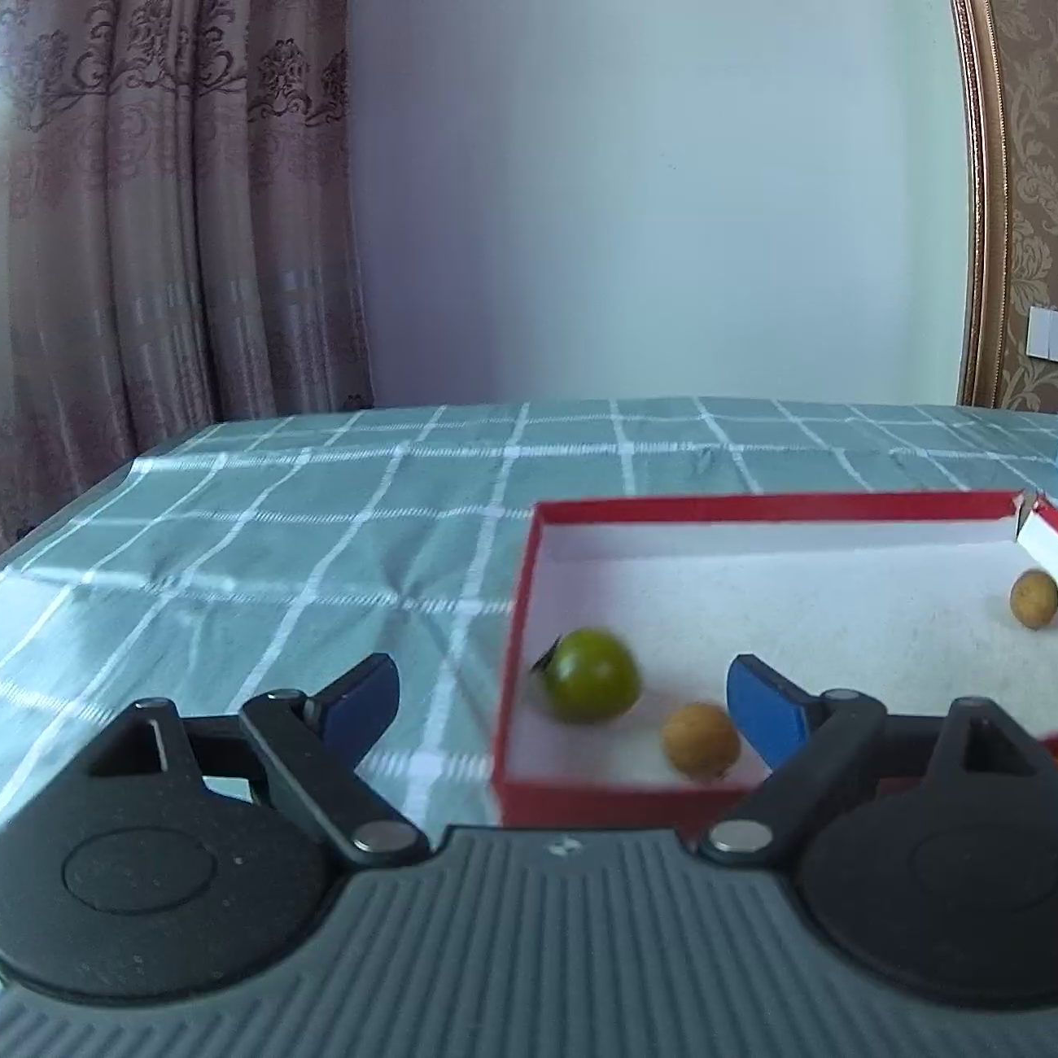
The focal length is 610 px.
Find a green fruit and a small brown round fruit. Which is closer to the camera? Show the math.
Green fruit: at (588, 670), depth: about 21.2 cm
Small brown round fruit: at (1035, 596), depth: about 24.4 cm
Depths: 21.2 < 24.4
Closer: green fruit
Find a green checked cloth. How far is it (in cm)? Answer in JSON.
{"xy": [253, 556], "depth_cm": 34.6}
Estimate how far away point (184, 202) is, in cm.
74.3
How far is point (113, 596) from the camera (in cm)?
29.6
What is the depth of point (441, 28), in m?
0.95
